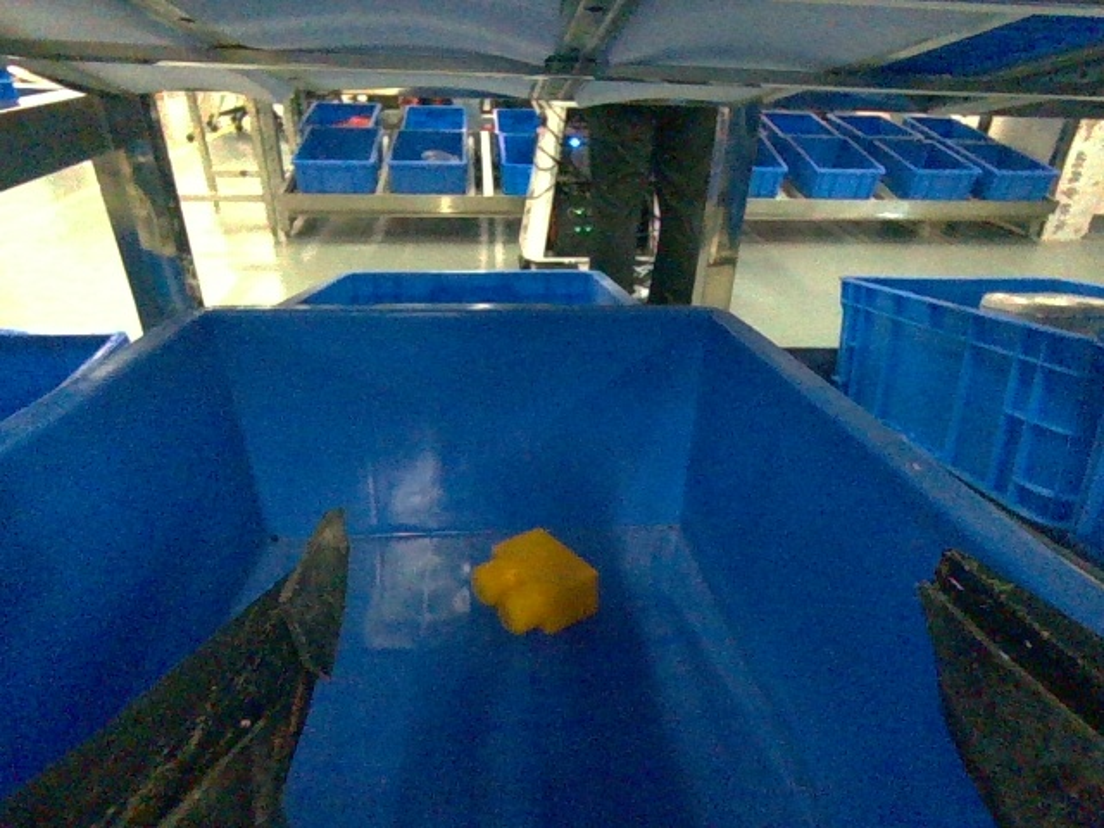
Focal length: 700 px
Input: Would you mind estimating how wide the orange-yellow block @ x=539, y=585 is? Reply in plain English.
Output: I'd say 0.07 m.
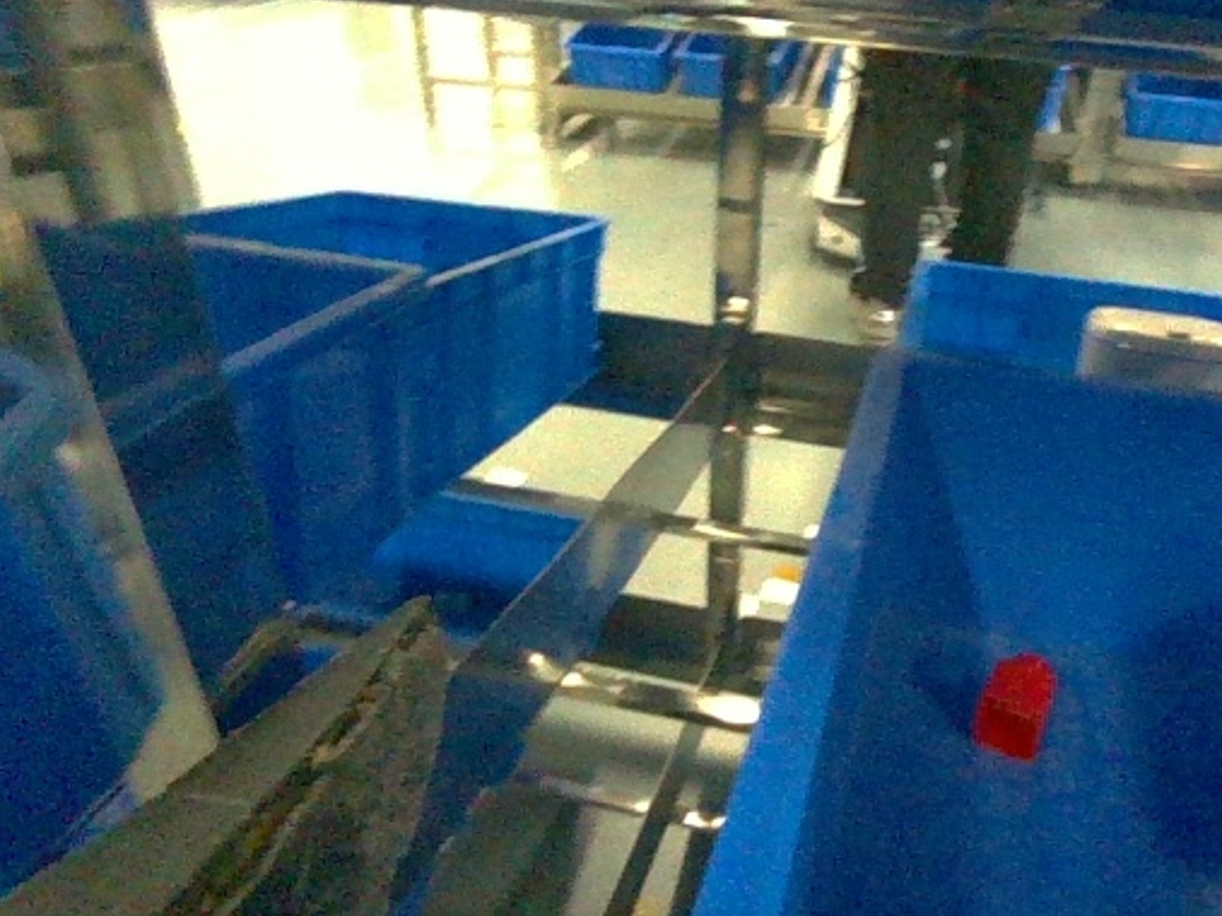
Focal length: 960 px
Input: Would you mind estimating how wide the small red block @ x=1023, y=685 is? Reply in plain English.
Output: I'd say 0.03 m.
